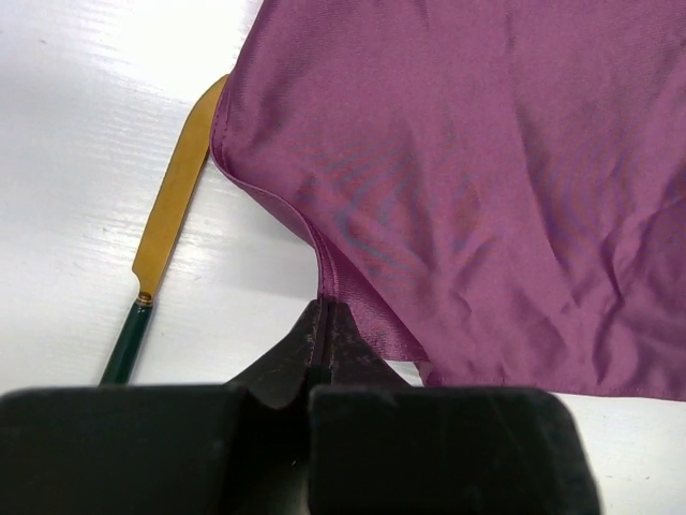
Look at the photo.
1. Along the viewing direction, how far away is the knife at (173,205)? No need to be exact.
0.20 m.
2. What's the range from the camera to the surface at (523,160)? No need to be exact.
0.21 m.
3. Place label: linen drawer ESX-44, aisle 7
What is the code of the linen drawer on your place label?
The linen drawer's code is ESX-44.
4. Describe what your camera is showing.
A gripper is at the edge of a crumpled purple cloth on a white surface, with a gold-bladed, green-handled knife lying to the left.
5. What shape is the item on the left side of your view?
Long and narrow, with a rounded tip
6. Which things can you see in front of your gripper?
A purple cloth and a knife
